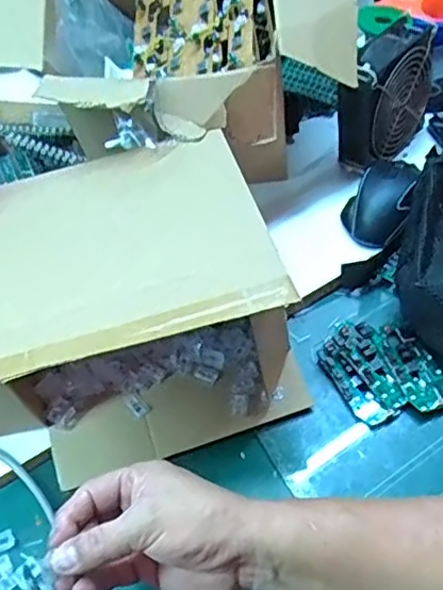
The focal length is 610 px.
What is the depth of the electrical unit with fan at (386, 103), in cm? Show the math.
Edge pixels: (403, 16), (392, 158)
Physical span ≈ 15.3 cm
Span in pixels = √((403 - 392)² + (158 - 16)²) = 142 px
Depth = focal length · physical span / span in pixels = 610 · 15.3 / 142 = 65.7 cm
